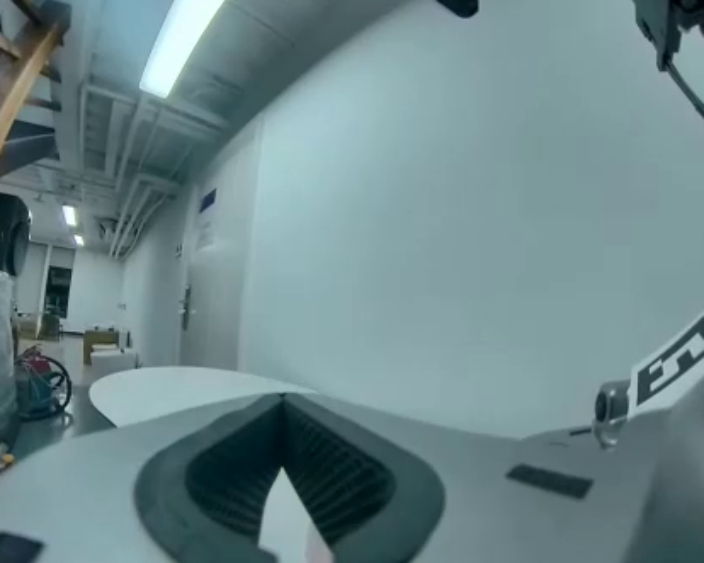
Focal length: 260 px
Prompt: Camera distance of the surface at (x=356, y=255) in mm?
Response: 736

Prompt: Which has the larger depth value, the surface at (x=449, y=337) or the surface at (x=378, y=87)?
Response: surface at (x=378, y=87)

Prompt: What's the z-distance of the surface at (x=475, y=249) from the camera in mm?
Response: 547

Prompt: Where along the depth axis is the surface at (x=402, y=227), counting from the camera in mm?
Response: 657

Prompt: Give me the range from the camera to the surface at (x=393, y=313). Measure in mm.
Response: 657

